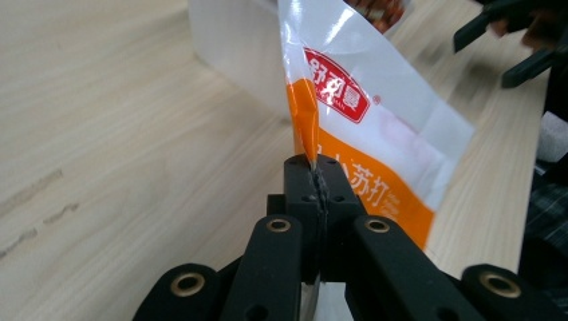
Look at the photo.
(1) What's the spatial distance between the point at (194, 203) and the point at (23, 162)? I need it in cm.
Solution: Approx. 11.0 centimeters
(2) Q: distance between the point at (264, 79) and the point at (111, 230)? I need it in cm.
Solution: Approx. 14.7 centimeters
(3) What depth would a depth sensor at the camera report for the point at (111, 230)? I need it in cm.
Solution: Approx. 17.3 centimeters
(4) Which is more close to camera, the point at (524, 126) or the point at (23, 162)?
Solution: The point at (23, 162)
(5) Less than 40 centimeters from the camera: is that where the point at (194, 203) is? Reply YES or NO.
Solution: YES
